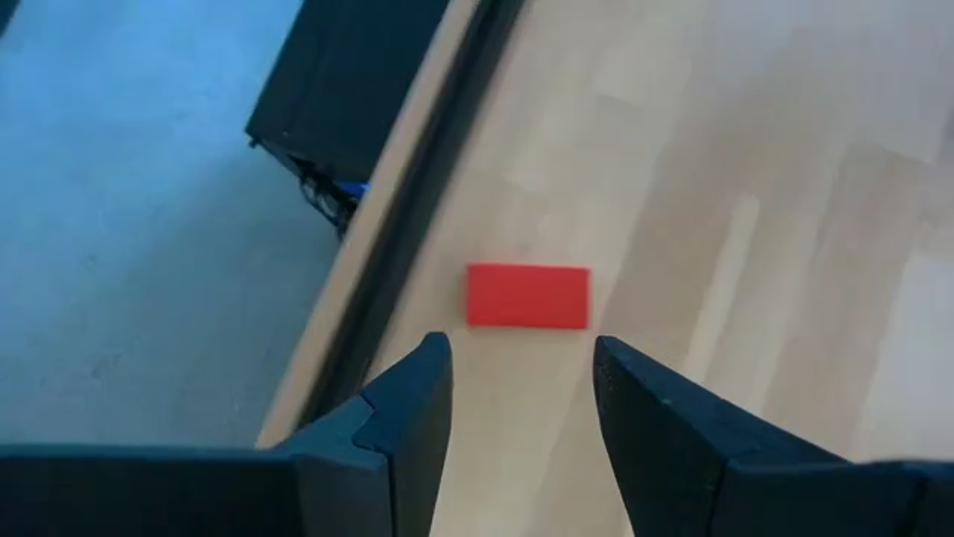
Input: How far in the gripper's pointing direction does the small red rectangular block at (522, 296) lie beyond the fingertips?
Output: 12.0 centimetres
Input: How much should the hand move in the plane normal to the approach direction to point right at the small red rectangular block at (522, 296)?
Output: right by 0.9 centimetres / down by 3.4 centimetres
